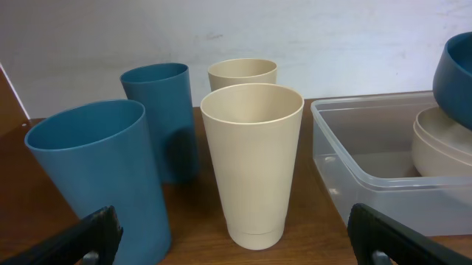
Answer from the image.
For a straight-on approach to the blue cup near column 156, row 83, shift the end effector 94 millimeters left and 0 millimeters up.
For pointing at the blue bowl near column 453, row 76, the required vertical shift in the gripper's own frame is up.
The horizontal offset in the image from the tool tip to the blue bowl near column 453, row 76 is 205 millimeters right.
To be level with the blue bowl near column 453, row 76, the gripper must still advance 155 millimeters.
